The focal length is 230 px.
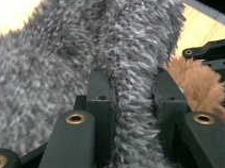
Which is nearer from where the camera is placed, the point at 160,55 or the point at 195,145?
the point at 195,145

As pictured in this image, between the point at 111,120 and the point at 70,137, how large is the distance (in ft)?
0.07

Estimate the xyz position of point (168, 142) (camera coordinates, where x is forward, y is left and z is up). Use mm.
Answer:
(85, -21, -22)

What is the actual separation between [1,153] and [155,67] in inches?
2.64

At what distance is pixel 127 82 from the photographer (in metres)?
0.09

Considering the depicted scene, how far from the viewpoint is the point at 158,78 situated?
9.9 centimetres

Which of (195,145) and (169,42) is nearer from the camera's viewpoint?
(195,145)

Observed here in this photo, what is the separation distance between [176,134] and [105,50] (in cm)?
4.8

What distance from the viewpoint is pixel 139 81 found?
0.310 ft

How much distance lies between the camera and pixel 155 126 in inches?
3.48

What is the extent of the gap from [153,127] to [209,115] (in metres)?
0.02

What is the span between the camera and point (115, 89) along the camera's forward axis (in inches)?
3.73

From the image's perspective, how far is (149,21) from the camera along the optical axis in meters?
0.10

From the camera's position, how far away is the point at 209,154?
0.197ft

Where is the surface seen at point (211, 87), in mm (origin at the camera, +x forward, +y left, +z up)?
(151, -65, -2)

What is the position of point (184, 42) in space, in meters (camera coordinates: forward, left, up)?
(0.316, -0.099, 0.057)

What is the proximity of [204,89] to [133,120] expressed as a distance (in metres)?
0.08

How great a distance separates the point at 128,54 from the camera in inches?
3.88

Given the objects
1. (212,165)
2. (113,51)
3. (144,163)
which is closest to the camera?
(212,165)

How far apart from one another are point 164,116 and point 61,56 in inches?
4.09

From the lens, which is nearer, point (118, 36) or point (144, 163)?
point (144, 163)

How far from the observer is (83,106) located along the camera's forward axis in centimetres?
9.4

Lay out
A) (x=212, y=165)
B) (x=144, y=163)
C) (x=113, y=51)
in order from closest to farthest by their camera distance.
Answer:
1. (x=212, y=165)
2. (x=144, y=163)
3. (x=113, y=51)
